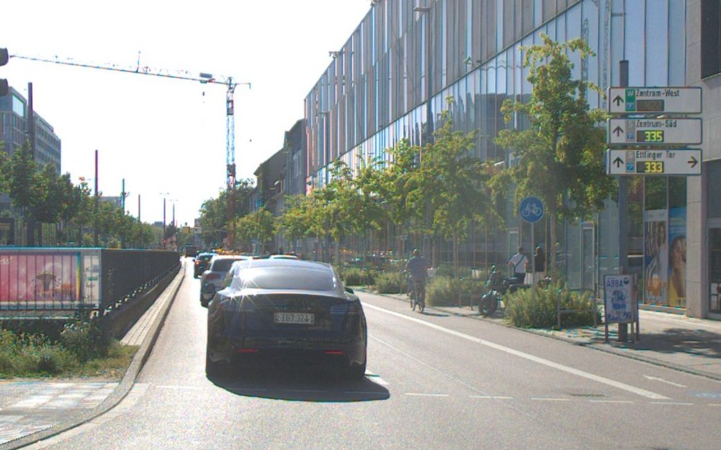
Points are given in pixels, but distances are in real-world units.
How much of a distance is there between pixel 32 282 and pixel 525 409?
8217 mm

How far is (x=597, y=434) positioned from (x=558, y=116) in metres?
17.5

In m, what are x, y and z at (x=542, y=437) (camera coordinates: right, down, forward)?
(1.60, 1.78, 9.82)

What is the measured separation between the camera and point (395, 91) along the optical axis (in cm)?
6807

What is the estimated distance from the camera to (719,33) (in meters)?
26.9

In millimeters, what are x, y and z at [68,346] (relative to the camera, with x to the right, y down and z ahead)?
(-3983, 1574, 15076)

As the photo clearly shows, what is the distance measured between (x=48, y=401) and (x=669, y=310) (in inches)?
841

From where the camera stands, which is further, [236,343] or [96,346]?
[96,346]

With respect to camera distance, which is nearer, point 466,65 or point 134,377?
point 134,377

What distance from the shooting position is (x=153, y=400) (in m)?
11.2

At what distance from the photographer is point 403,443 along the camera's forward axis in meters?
9.08

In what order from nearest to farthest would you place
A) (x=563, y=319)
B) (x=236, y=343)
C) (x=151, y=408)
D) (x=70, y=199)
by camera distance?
1. (x=151, y=408)
2. (x=236, y=343)
3. (x=563, y=319)
4. (x=70, y=199)

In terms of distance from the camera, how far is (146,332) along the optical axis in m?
19.7

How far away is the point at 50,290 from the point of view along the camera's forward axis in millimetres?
16553

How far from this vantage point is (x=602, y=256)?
34121 millimetres

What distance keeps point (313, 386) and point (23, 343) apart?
169 inches

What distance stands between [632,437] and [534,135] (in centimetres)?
1779

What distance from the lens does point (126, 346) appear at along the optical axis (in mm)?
16075

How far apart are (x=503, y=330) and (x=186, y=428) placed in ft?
55.9

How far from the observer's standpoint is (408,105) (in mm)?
64246

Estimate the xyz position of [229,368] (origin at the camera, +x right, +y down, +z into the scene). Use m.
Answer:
(-1.54, 1.60, 12.94)

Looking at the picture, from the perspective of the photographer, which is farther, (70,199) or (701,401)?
(70,199)

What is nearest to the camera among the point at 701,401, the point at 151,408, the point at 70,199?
the point at 151,408
